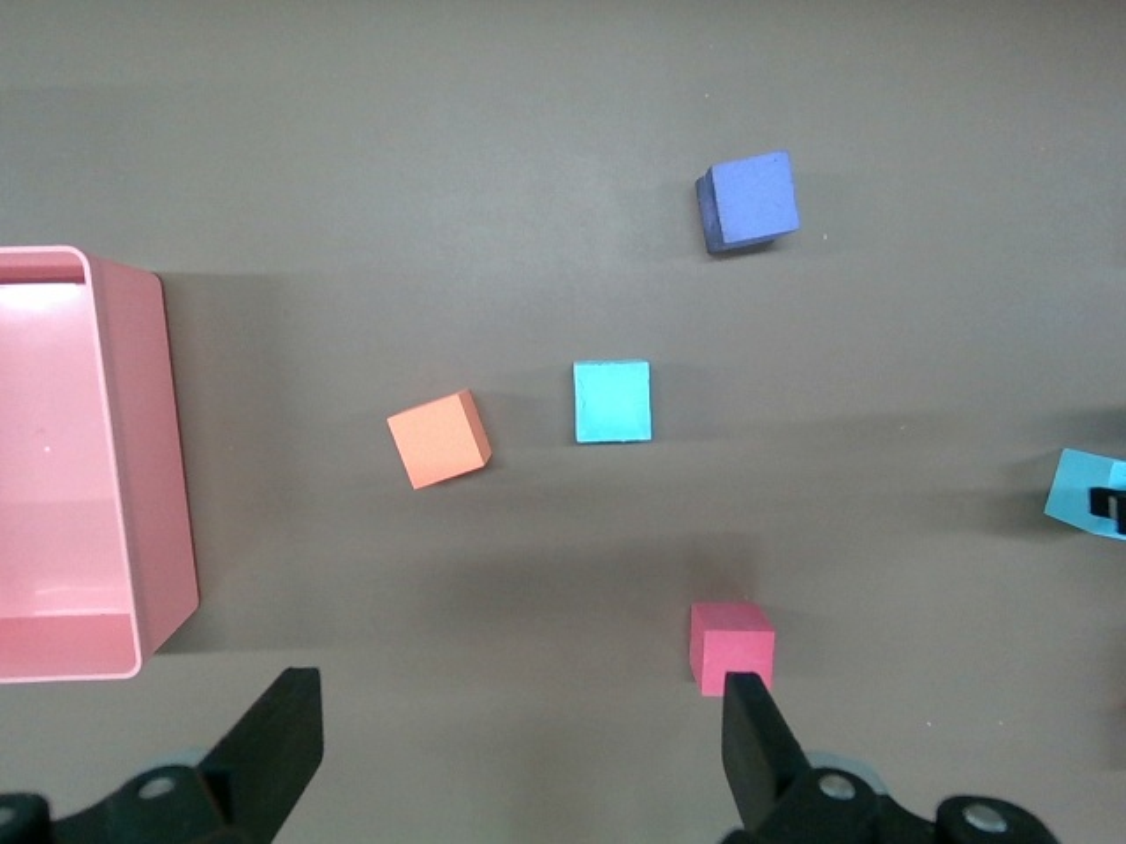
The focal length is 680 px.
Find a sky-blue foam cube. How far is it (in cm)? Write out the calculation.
Location: (611, 387)
Opposite edges: (611, 362), (614, 443)
Apparent size = √((614 − 611)² + (443 − 362)²) = 81 px
Real size ≈ 6.3 cm
Depth = focal length × real size ÷ apparent size = 680 × 6.3 ÷ 81 = 52.9 cm
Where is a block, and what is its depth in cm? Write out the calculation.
Location: (440, 435)
Opposite edges: (428, 402), (453, 477)
Apparent size = √((453 − 428)² + (477 − 402)²) = 79 px
Real size ≈ 6.2 cm
Depth = focal length × real size ÷ apparent size = 680 × 6.2 ÷ 79 = 53.4 cm
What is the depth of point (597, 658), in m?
0.624
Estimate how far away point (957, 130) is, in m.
0.557
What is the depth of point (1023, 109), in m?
0.555
